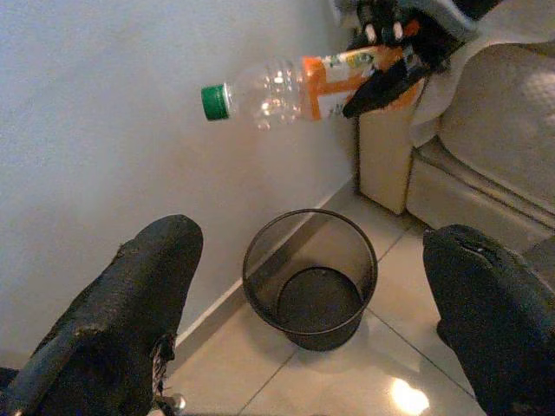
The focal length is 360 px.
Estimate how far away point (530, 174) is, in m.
0.576
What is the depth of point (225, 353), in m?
0.864
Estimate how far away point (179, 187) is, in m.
0.542
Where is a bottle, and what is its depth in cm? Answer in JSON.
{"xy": [278, 91], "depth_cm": 29.9}
